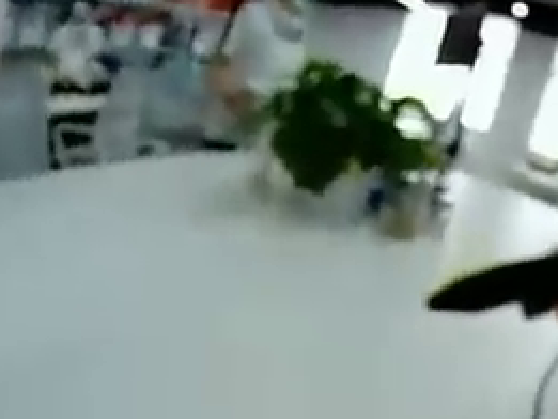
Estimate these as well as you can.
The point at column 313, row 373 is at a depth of 16.3 in.
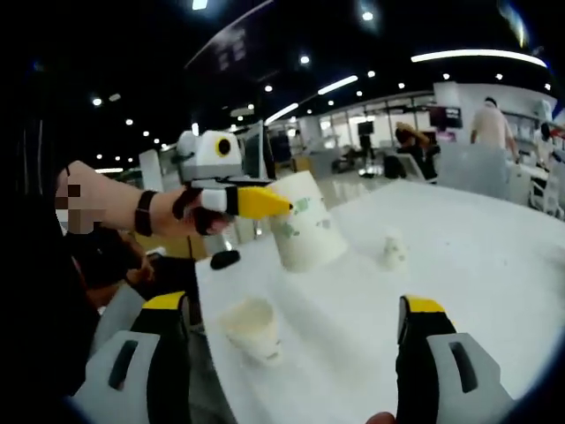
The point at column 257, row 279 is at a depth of 17.1 in.
